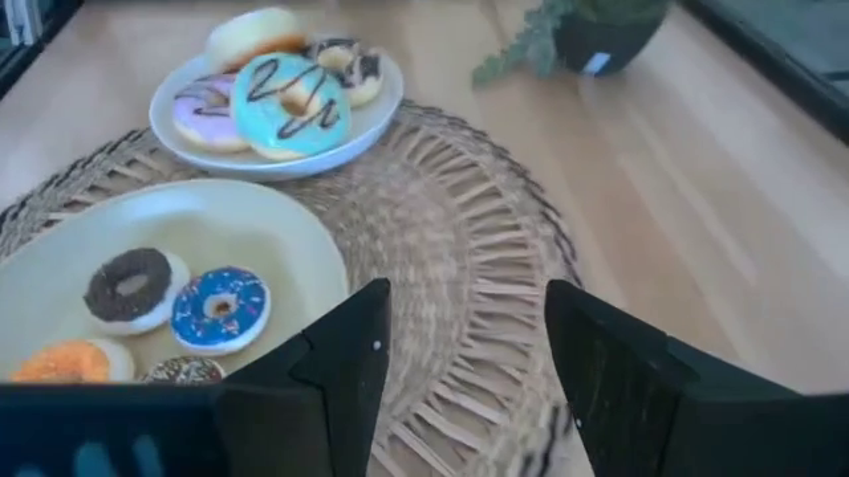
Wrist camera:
### How far must the fingertips go to be at the blue-iced donut at column 222, row 304 in centimetres? Roughly is fine. Tell me briefly.
Close to 16 cm.

